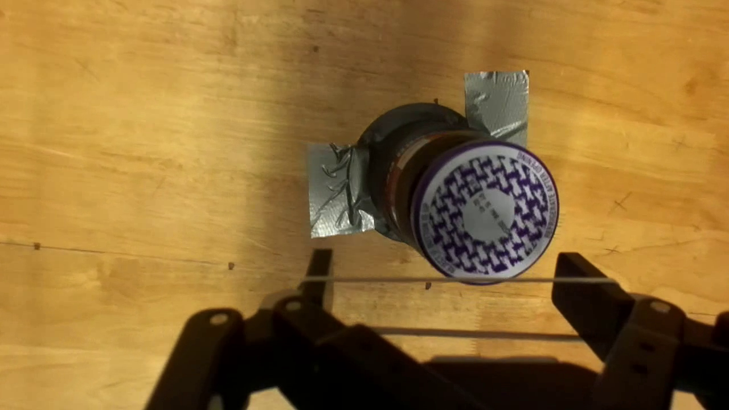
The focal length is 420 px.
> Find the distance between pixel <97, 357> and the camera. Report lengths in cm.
31.7 centimetres
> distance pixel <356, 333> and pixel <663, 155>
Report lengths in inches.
13.4 inches
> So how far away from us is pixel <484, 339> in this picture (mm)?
347 millimetres
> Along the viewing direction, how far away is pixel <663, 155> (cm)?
33.0 centimetres
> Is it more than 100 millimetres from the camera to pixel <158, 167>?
yes
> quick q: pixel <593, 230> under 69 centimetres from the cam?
yes
